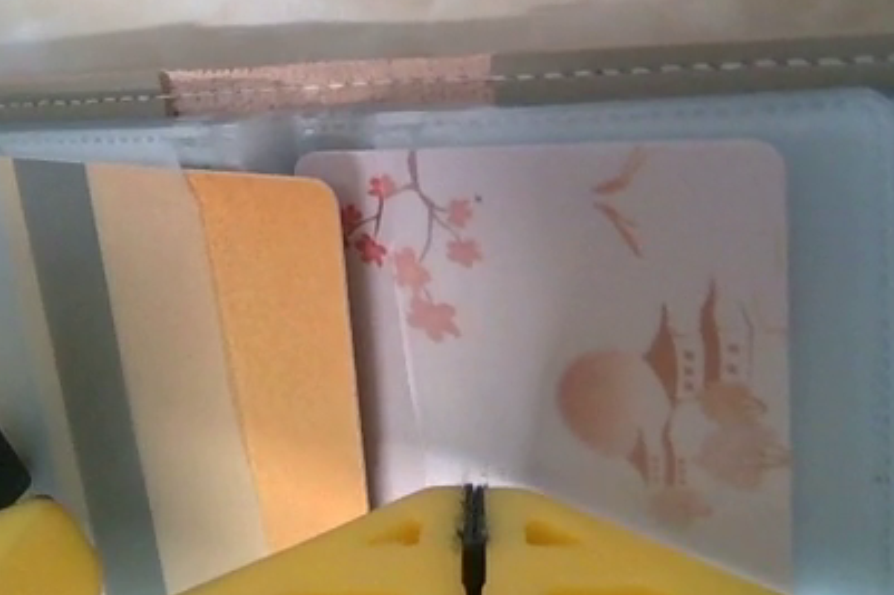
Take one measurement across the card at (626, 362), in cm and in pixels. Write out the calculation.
Actual span ≈ 4.6 cm
Endpoints: (359, 367), (784, 360)
Apparent span = √((784 - 359)² + (367 - 360)²) = 425 px
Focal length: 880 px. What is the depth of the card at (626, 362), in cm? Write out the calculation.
Distance from the camera = focal length · actual span / apparent span = 880 · 4.6 / 425 = 9.5 cm
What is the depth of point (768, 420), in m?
0.085
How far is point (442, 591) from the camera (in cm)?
6.8
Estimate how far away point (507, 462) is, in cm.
9.7
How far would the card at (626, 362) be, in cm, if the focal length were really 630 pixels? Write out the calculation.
Distance from the camera = focal length · actual span / apparent span = 630 · 4.6 / 425 = 6.8 cm
